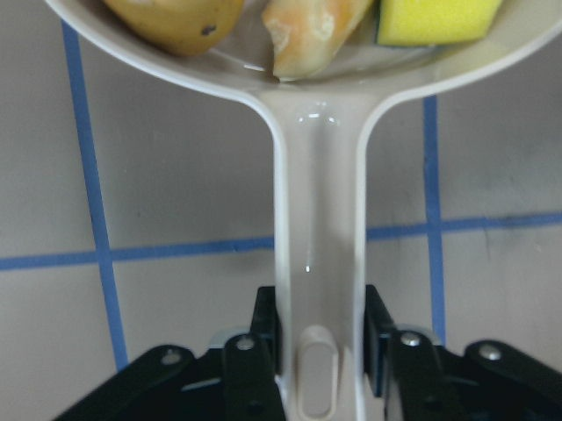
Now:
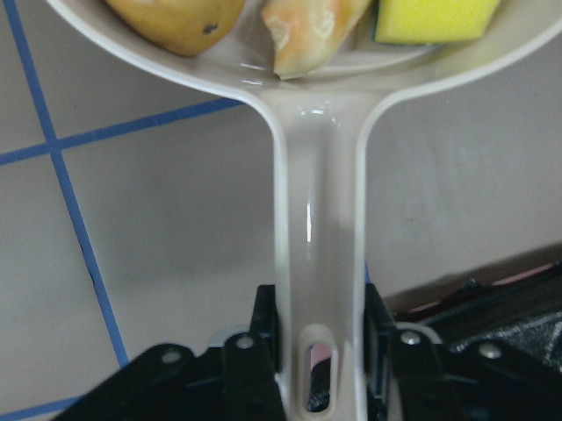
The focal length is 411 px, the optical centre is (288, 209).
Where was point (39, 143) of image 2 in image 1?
hidden
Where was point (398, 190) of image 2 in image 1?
out of view
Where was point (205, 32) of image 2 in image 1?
moved
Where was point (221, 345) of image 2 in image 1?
on the gripper
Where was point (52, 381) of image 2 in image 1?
out of view
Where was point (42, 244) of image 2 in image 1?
out of view
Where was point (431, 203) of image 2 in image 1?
out of view
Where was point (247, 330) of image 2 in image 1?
on the gripper
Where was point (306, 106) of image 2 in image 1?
moved
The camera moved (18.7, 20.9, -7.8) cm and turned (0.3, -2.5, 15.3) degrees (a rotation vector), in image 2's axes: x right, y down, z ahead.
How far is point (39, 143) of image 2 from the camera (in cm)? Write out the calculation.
Same point in image 1: hidden, so can't triangulate
Estimated depth ≈ 37.5 cm
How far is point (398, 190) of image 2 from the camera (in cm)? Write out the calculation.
Same point in image 1: out of view, so can't triangulate
Estimated depth ≈ 38.4 cm
